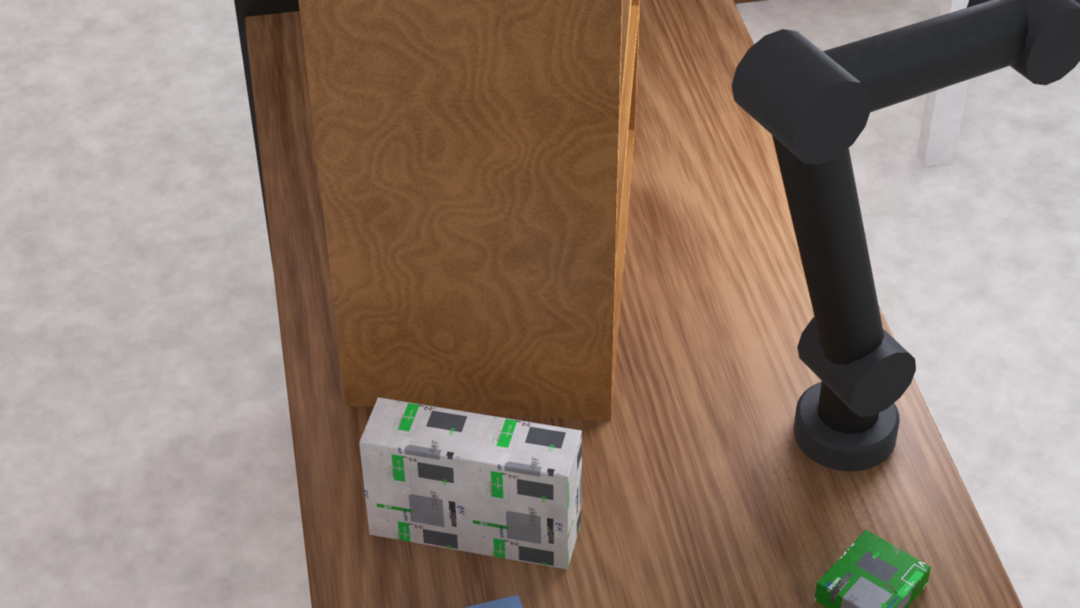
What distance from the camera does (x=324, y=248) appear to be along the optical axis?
2057 millimetres

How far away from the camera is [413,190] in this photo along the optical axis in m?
1.67

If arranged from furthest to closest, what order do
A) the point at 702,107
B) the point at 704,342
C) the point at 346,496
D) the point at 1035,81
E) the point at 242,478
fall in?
the point at 242,478 → the point at 702,107 → the point at 704,342 → the point at 346,496 → the point at 1035,81

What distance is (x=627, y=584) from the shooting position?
1.70 metres

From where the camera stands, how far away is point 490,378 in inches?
71.93

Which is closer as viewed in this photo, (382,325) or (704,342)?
(382,325)

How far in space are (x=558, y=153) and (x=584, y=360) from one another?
260 mm

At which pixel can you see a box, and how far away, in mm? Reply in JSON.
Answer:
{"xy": [472, 482], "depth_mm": 1657}

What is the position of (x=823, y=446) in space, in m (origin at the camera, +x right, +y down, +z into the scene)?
(0.279, 0.140, 1.783)

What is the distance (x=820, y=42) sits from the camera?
3.66 metres

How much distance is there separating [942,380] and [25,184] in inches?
66.59

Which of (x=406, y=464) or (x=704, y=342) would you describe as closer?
(x=406, y=464)

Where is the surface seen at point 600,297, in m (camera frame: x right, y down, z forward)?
(0.058, -0.006, 1.739)

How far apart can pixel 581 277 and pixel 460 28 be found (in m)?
0.30

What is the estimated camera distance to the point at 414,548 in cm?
173.2

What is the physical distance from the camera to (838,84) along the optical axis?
4.696 feet

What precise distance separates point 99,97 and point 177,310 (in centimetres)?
66.2

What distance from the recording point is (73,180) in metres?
3.35
